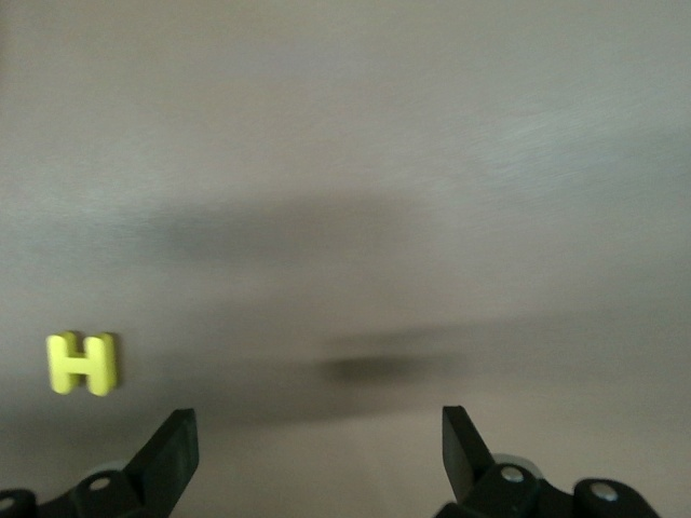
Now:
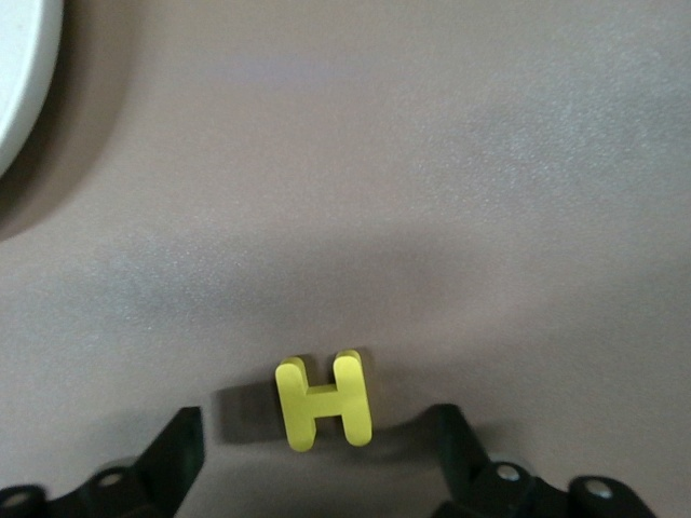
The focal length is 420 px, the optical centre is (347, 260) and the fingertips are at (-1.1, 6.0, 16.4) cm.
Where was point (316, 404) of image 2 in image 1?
[71, 365]
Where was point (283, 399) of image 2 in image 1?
[50, 359]
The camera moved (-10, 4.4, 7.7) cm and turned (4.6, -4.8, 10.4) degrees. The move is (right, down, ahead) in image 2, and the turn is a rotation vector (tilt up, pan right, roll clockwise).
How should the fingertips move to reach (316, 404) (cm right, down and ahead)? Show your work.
In image 1: (71, 365)
Lens distortion: small
Without the rotation = (71, 365) rotated by (-4.6, 4.8, -10.4) degrees = (137, 440)
Parallax in x = 137 − 316 = -179 px
Pixels from centre = 137 − 347 = -210 px
Depth = (focal length × move right − pixels from centre × move ahead) ÷ parallax = (420 × (-10) − (-210) × 7.7) ÷ (-179) = (-4200 − (-1617)) ÷ (-179) = -2583 ÷ (-179) = 14.4 cm
Right of the camera = (x − centre x) × depth ÷ focal length = (316 − 347) × 14.4 ÷ 420 = -1.1 cm
Down from the camera = (y − centre y) × depth ÷ focal length = (404 − 260) × 14.4 ÷ 420 = 4.9 cm
From the fingertips = (right, down, depth) − fingertips = (-1.1, 4.9, 14.4) − (-1.1, 6.0, 16.4) = (0.0, -1.1, -2.0) cm
Between the fingers? maybe
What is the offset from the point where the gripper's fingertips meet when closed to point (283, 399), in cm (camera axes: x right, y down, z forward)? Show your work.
In image 1: (50, 359)
Lens distortion: small
Without the rotation = (50, 359) rotated by (-4.6, 4.8, -10.4) degrees = (117, 437)
Parallax in x = 117 − 283 = -166 px
Pixels from centre = 117 − 347 = -230 px
Depth = (focal length × move right − pixels from centre × move ahead) ÷ parallax = (420 × (-10) − (-230) × 7.7) ÷ (-166) = (-4200 − (-1771)) ÷ (-166) = -2429 ÷ (-166) = 14.6 cm
Right of the camera = (x − centre x) × depth ÷ focal length = (283 − 347) × 14.6 ÷ 420 = -2.2 cm
Down from the camera = (y − centre y) × depth ÷ focal length = (399 − 260) × 14.6 ÷ 420 = 4.8 cm
From the fingertips = (right, down, depth) − fingertips = (-2.2, 4.8, 14.6) − (-1.1, 6.0, 16.4) = (-1.1, -1.2, -1.8) cm
Between the fingers? maybe
